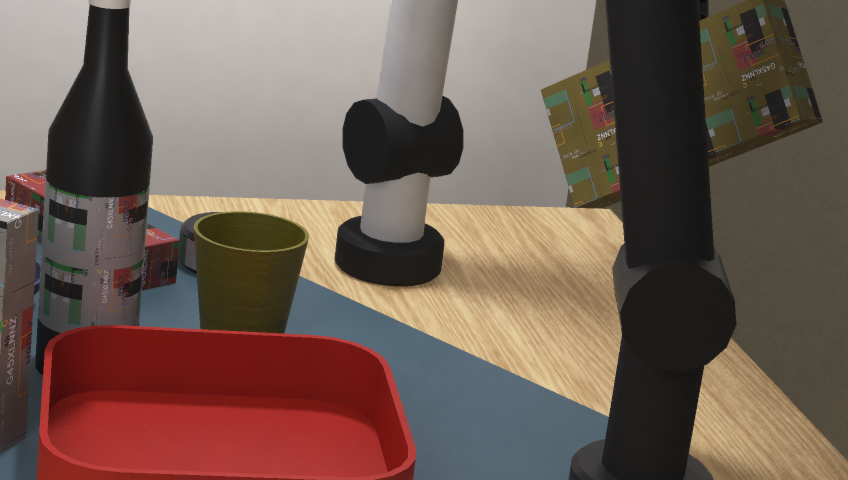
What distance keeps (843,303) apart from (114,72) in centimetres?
242.6

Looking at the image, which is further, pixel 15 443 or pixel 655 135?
pixel 15 443

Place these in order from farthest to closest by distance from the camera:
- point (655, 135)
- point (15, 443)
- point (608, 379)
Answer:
point (608, 379)
point (15, 443)
point (655, 135)

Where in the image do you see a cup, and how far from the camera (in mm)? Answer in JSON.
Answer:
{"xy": [247, 275], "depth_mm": 1567}

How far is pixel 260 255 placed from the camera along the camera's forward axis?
61.43 inches

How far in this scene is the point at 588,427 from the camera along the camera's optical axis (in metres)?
1.560

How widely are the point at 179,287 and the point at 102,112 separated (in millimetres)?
301

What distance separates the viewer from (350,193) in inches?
85.41

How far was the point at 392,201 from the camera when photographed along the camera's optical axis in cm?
178.5

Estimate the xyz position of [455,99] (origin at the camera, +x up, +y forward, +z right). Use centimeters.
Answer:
(14.9, 216.0, 3.3)

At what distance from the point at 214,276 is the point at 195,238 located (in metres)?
0.035

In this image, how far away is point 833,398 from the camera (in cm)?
325.5

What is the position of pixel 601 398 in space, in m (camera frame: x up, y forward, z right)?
(-0.125, 1.616, 0.140)

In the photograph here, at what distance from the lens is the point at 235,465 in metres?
1.424

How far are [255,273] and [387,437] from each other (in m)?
0.193

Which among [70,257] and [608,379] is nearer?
[70,257]

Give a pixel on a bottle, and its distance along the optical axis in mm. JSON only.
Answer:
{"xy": [95, 190], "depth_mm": 1471}

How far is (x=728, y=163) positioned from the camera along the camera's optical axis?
14.503ft

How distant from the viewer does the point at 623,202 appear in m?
1.352
